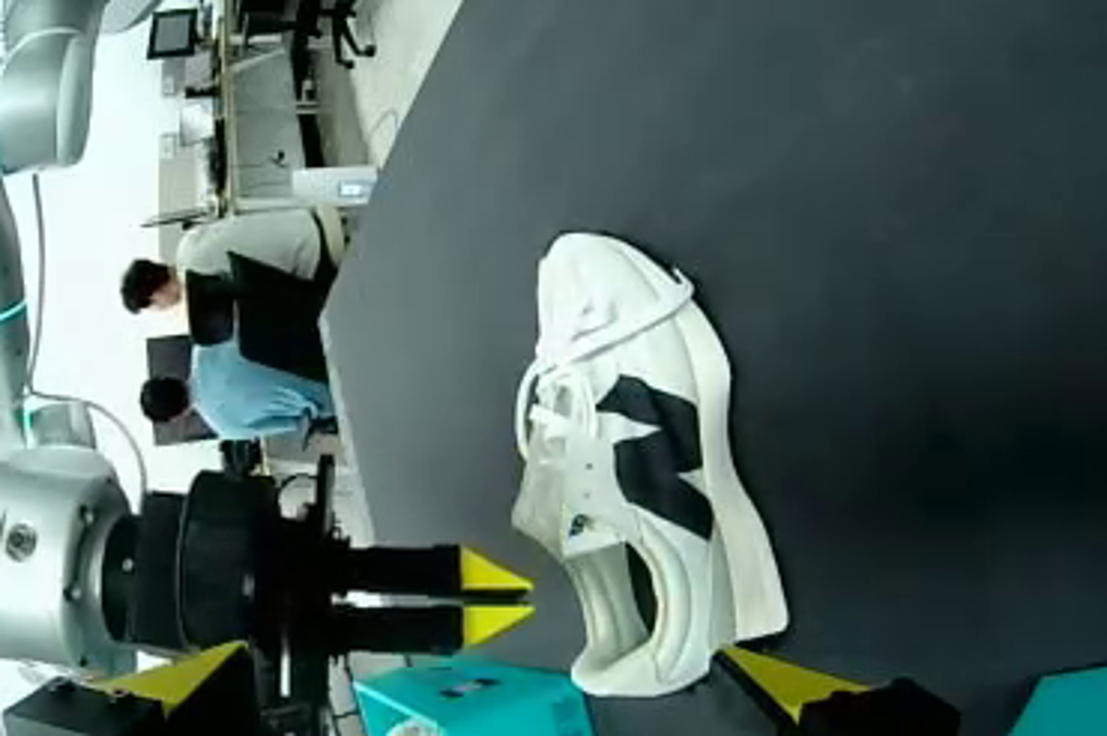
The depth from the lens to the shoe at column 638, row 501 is 32.0cm.
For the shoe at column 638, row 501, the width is 12.2cm.
